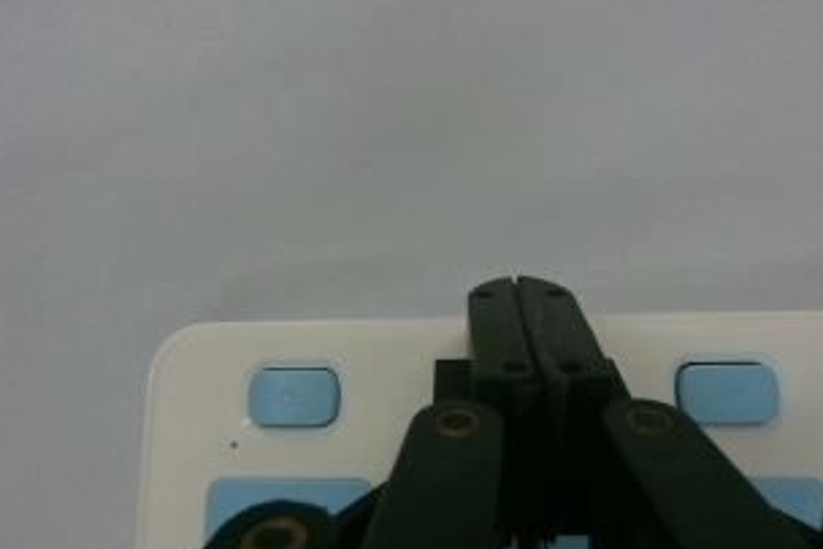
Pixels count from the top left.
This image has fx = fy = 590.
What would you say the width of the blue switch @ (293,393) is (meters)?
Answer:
0.011 meters
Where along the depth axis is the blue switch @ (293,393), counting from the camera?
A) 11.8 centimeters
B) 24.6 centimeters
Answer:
A
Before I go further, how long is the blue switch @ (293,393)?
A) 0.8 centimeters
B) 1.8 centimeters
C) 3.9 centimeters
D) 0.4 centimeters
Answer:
B
